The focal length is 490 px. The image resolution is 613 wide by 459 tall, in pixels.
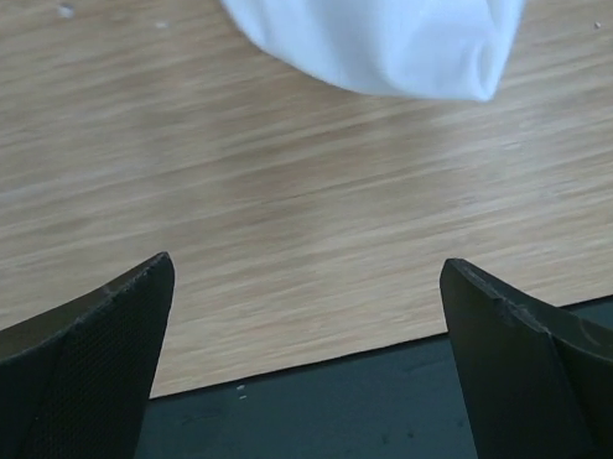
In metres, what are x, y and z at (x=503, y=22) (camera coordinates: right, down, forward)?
(0.080, -0.085, 0.192)

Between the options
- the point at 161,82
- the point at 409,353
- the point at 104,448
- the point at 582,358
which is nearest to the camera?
the point at 582,358

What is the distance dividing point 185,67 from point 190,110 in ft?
0.068

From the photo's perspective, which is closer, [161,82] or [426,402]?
[161,82]

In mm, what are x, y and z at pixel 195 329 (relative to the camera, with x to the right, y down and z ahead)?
(-63, 57, 279)

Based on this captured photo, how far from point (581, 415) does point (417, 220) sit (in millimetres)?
186

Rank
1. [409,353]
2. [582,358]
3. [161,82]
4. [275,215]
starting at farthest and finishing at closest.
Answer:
[409,353] > [275,215] > [161,82] > [582,358]

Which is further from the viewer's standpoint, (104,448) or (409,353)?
(409,353)

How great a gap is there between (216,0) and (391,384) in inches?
8.94

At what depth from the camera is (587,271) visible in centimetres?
26.5

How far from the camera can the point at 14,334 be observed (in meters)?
0.091

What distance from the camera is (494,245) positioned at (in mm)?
260

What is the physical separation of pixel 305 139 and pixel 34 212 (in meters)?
0.147

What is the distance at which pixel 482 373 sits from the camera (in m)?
0.116

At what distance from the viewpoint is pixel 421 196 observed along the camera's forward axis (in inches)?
9.93

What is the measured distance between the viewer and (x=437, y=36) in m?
0.197

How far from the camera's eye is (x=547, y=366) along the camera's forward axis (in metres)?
0.084

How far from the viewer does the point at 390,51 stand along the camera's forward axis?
0.201m

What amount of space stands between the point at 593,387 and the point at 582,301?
0.759ft

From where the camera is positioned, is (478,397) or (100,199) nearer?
(478,397)

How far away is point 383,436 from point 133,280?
22.5cm

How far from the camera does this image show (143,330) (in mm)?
125

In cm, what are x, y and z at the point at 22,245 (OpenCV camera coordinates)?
(-15.2, 0.8, 26.3)
